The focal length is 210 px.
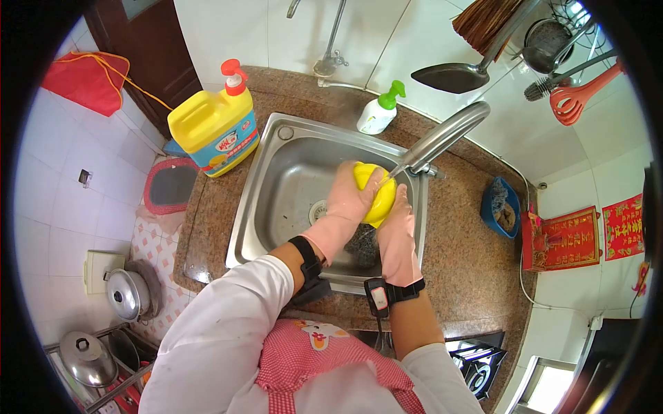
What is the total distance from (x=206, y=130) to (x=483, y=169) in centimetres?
79.5

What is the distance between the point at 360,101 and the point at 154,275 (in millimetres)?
1508

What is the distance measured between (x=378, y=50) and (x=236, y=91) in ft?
0.950

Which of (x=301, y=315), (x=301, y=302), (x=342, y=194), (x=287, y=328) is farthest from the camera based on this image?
(x=301, y=315)

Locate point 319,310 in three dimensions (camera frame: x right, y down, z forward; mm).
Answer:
(-37, 205, 424)

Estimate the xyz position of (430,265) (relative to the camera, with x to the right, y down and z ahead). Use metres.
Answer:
(0.242, 0.129, 0.499)

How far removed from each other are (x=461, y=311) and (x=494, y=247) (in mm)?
254

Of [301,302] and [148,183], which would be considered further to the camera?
[148,183]

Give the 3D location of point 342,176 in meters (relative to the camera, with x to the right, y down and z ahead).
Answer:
(0.011, -0.074, 0.393)

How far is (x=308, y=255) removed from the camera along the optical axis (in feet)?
1.015

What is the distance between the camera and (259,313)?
8.35 inches

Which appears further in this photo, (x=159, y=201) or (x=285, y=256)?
(x=159, y=201)

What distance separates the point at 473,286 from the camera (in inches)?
20.54

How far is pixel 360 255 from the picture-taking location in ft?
1.974

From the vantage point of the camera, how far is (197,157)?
303 mm

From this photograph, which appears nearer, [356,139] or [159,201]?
[356,139]

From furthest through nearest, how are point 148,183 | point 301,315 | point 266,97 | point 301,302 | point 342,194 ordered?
1. point 148,183
2. point 266,97
3. point 301,315
4. point 342,194
5. point 301,302

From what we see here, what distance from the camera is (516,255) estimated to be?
59.0cm

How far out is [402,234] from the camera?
1.147 ft

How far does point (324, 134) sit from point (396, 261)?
35.1 centimetres

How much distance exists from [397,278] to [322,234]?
0.142m

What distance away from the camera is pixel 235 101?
10.72 inches

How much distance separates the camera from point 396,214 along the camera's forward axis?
36.6cm
